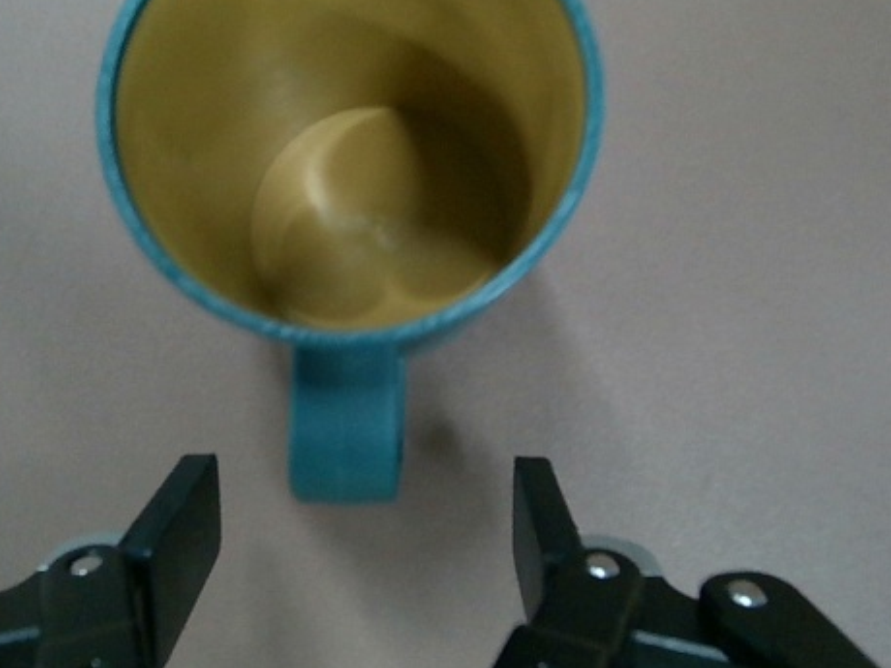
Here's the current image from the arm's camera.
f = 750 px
[request] From fingertips to the handle, what's the distance? Use centimeters.
[reply] 5.6 cm.
